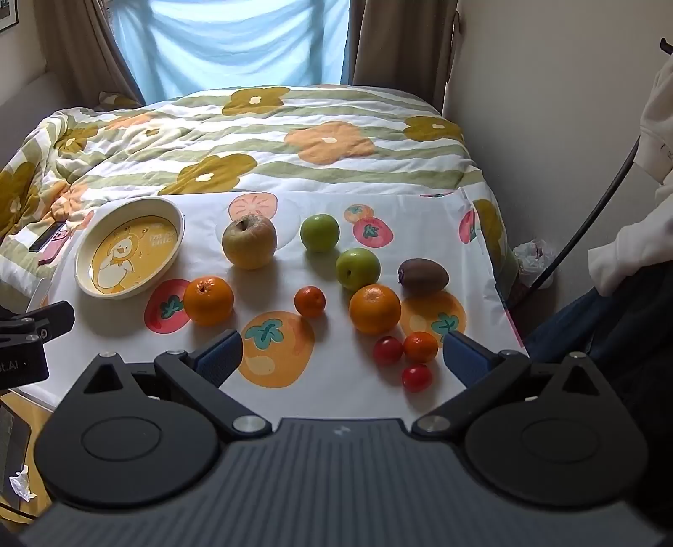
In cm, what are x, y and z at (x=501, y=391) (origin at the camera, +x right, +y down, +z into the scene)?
(4.0, 3.3, 6.6)

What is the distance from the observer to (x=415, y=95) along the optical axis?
1373 mm

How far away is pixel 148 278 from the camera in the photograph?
350 mm

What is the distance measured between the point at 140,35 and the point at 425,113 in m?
1.587

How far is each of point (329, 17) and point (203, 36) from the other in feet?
2.221

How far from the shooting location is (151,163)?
35.95 inches

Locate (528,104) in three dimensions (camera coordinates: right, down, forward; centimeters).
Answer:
(62.7, -51.2, 81.3)

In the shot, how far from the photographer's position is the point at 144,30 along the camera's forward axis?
43.60 inches

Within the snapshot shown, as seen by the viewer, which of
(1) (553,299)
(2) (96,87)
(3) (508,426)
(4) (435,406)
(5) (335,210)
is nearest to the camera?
(3) (508,426)

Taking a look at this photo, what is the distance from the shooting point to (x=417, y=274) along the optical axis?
0.387 meters

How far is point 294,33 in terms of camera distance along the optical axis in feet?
4.327

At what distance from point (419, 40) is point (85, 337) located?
1.675 meters

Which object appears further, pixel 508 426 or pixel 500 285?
pixel 500 285

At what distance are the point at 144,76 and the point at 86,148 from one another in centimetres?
71.5

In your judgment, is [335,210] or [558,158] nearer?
[335,210]

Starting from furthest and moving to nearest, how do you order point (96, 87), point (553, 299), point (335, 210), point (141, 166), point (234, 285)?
1. point (96, 87)
2. point (141, 166)
3. point (553, 299)
4. point (335, 210)
5. point (234, 285)

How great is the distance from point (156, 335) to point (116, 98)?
173.8 centimetres

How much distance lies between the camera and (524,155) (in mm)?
891

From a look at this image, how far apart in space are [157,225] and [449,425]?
518 millimetres

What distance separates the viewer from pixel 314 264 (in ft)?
1.405

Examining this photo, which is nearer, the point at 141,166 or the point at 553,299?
the point at 553,299

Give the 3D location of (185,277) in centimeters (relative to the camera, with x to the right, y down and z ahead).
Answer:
(-21.5, 2.6, 40.0)

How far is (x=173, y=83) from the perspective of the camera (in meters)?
1.400
